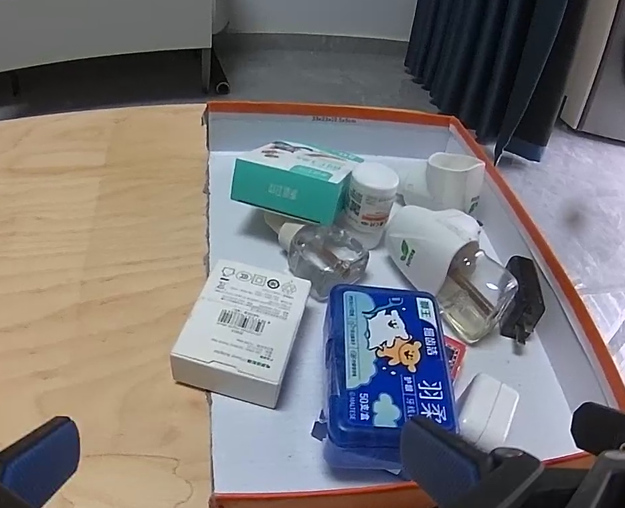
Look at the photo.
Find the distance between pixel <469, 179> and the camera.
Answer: 0.351 m
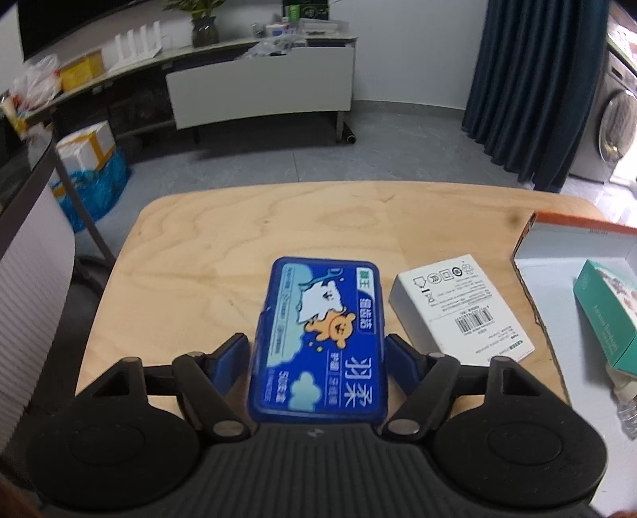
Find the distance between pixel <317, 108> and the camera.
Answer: 0.903 m
